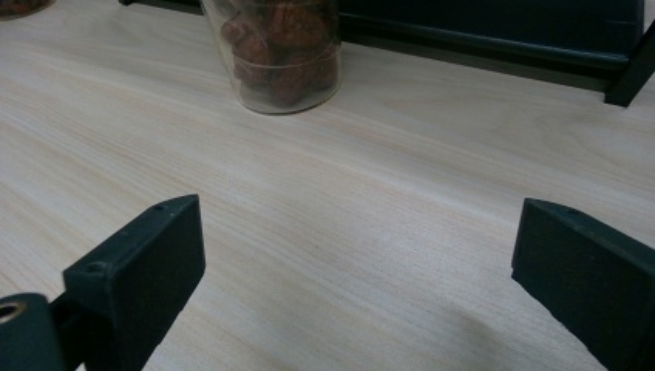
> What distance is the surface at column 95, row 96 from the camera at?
0.218 metres.
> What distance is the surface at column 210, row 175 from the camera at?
0.163 metres.
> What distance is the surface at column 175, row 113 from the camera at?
0.198 metres.
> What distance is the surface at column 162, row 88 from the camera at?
0.216 metres.
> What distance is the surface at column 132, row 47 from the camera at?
0.259 metres.
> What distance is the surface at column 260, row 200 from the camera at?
0.150 metres.
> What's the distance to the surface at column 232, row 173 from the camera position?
0.162 metres.
